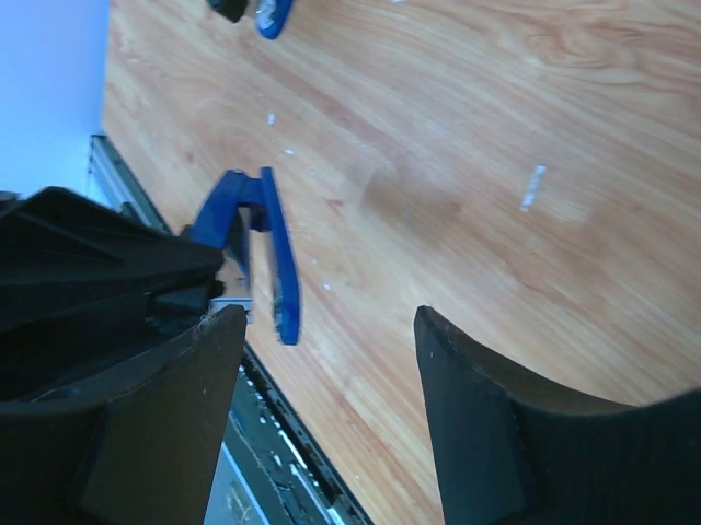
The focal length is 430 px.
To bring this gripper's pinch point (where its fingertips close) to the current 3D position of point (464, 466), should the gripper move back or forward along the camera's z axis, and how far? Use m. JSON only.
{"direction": "back", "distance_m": 0.058}

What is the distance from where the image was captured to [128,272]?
0.167 metres

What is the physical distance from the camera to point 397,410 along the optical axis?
32.3 cm

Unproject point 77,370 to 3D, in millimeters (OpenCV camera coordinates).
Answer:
(-107, 44, 166)

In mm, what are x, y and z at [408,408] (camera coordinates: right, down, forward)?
(45, 110, 314)

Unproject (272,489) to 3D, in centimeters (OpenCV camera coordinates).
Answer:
(-8.2, 25.0, 45.9)

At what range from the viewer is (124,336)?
0.598 ft

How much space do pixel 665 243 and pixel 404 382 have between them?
0.187 metres

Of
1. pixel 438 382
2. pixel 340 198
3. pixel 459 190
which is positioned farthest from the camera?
pixel 340 198

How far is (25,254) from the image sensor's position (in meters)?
0.163

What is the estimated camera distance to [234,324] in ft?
0.450

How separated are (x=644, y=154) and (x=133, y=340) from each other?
0.244 m

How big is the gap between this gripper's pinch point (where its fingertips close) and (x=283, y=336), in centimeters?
4.7

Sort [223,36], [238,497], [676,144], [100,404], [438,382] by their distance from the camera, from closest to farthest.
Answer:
[100,404]
[438,382]
[676,144]
[223,36]
[238,497]

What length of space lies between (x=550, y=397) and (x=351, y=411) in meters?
0.309

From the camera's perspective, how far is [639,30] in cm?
19.1

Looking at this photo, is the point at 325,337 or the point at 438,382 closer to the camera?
the point at 438,382

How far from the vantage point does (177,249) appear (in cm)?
18.6

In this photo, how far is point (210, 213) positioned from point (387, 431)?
0.215 meters

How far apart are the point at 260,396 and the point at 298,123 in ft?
0.955

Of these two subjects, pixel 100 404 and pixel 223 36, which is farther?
pixel 223 36

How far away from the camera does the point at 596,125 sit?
0.207m

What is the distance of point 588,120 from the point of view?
0.688 ft

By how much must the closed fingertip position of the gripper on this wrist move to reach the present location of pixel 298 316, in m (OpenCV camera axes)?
(-0.015, 0.005, 0.036)

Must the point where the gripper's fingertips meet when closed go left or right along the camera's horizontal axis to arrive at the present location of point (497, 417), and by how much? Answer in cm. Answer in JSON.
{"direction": "right", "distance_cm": 3.2}
